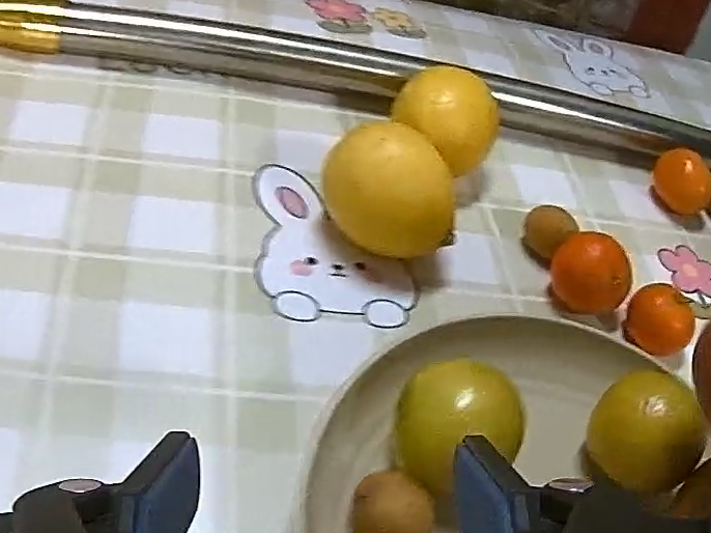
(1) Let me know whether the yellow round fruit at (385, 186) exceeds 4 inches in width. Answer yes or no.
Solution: no
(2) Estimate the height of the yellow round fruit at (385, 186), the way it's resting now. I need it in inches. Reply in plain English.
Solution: I'd say 2.0 inches.
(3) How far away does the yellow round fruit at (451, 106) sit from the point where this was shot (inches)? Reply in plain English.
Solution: The depth is 14.5 inches.
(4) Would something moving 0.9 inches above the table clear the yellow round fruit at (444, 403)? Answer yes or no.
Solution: no
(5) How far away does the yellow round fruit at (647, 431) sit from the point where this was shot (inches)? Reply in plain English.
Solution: The camera is 10.4 inches from the yellow round fruit at (647, 431).
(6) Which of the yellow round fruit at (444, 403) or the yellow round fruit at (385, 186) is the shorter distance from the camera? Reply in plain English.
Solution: The yellow round fruit at (444, 403) is closer.
